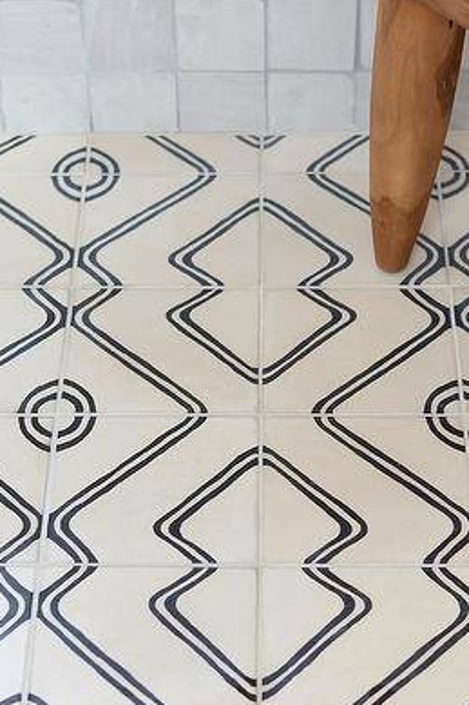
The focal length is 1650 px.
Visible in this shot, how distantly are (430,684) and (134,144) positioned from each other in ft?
2.94

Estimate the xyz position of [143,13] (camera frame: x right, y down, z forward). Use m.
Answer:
(-0.11, -0.42, 2.02)

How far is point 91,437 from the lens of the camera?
1.73 m

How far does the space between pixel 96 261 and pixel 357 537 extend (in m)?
0.52

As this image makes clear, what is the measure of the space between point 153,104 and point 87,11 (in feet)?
0.50

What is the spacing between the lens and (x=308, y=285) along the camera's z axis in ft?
6.25

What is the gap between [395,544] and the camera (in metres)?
1.61

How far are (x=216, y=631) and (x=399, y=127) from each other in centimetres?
59

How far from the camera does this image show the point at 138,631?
155 centimetres

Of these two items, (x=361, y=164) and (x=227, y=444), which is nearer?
(x=227, y=444)

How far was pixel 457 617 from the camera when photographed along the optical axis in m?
1.55

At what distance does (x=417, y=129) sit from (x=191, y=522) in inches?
19.4

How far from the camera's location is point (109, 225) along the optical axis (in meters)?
2.00

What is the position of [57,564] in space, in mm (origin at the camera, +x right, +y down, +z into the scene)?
(-172, 205, 1603)

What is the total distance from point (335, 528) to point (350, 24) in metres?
0.70

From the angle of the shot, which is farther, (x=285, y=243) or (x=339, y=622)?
(x=285, y=243)

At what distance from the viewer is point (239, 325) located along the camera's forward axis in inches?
73.0

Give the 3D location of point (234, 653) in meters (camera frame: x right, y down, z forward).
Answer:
(0.00, 0.28, 1.53)

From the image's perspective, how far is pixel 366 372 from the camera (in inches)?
70.6

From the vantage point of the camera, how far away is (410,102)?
68.7 inches

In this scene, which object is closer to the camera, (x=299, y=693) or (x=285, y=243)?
(x=299, y=693)
